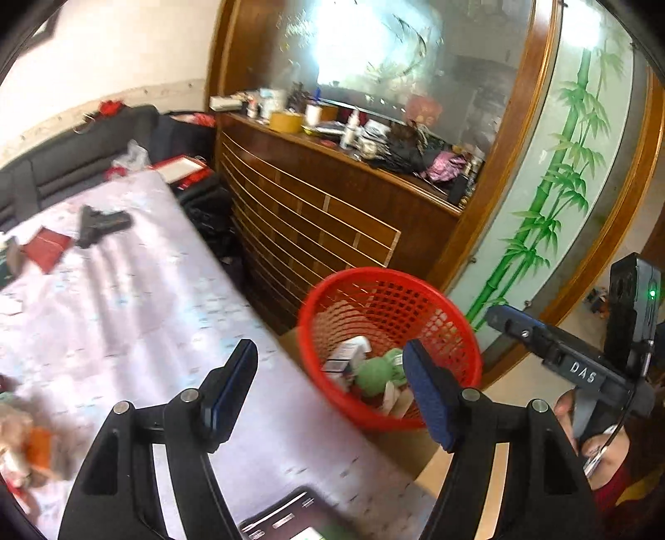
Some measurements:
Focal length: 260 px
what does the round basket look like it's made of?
It looks like it's made of plastic.
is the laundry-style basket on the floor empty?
No, it has items inside
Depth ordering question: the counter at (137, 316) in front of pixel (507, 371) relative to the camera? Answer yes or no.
Yes.
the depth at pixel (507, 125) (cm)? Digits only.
30.2
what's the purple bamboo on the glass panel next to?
The bamboo is green, not purple, and it's next to the wood-framed mirror.
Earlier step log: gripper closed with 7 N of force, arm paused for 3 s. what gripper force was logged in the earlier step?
The logged gripper force was 7 N.
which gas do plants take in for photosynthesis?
Carbon dioxide
